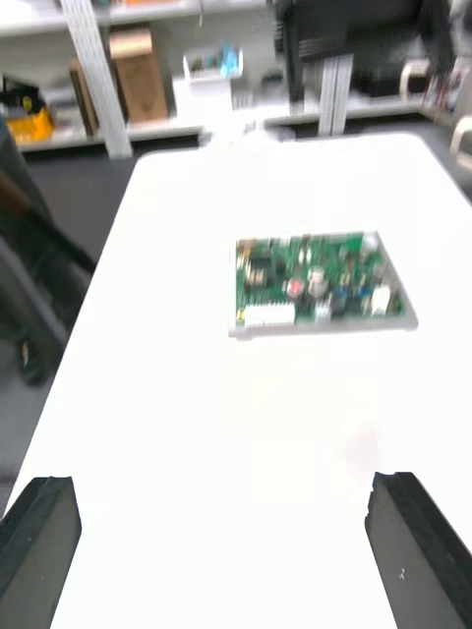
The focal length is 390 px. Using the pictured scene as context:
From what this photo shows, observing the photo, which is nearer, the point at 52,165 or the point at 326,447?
the point at 326,447

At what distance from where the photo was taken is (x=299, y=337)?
39.9 centimetres

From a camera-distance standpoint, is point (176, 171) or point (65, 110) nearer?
point (176, 171)

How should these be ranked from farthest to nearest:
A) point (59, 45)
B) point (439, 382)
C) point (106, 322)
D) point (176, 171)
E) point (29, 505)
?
point (59, 45) > point (176, 171) > point (106, 322) > point (439, 382) > point (29, 505)

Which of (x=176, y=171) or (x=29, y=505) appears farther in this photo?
(x=176, y=171)

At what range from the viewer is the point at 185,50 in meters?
2.31

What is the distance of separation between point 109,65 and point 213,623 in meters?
2.58

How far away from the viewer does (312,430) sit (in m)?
0.48

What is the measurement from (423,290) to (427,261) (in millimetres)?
73

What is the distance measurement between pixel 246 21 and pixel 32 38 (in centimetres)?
125.5

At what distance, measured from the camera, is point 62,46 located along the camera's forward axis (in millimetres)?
2269

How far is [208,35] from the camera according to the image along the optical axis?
7.444ft

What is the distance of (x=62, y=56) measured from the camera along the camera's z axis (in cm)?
230.6

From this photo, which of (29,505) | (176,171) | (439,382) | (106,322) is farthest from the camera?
(176,171)

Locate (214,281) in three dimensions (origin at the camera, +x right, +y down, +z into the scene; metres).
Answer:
(-0.031, -0.055, 0.679)

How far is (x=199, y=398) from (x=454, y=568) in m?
0.46

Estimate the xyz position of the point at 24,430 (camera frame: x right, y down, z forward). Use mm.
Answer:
(-742, 421, 1361)

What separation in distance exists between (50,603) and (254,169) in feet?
3.11

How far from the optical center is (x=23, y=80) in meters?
2.39

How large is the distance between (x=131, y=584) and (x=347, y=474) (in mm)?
259

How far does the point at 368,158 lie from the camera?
91.8 cm

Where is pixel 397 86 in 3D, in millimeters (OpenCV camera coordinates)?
(976, -1341, 2258)

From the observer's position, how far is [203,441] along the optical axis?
1.594ft
